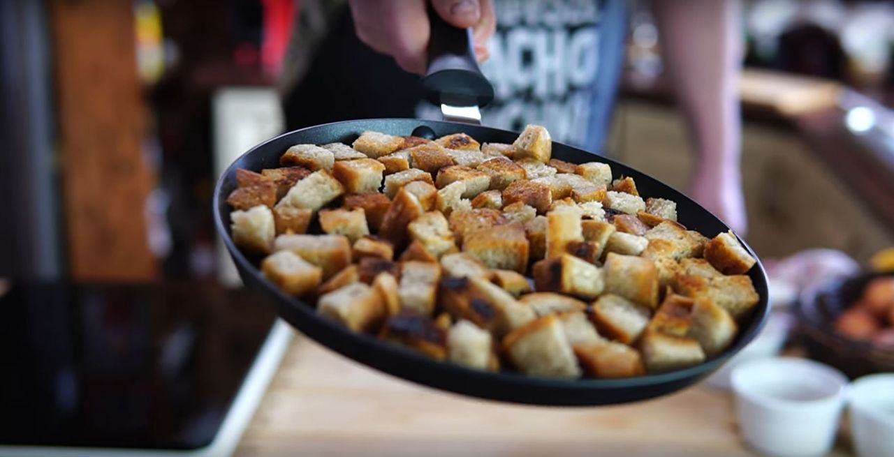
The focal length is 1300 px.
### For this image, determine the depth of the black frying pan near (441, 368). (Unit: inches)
~21.3 inches.

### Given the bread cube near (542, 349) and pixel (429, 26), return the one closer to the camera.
The bread cube near (542, 349).

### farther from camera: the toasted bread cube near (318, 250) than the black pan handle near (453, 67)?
No.

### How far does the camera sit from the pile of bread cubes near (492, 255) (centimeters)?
~59.7 centimeters.

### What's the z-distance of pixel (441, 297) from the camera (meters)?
~0.573 meters.

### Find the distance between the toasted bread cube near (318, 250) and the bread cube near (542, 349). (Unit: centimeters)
~11.2 centimeters.

